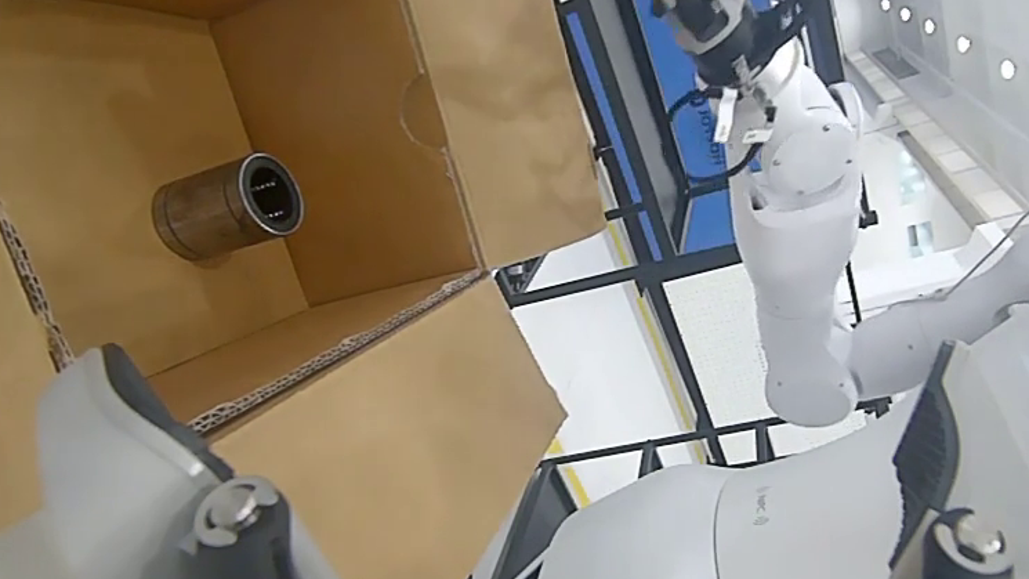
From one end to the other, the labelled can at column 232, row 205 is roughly eight centimetres.
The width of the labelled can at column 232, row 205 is five centimetres.
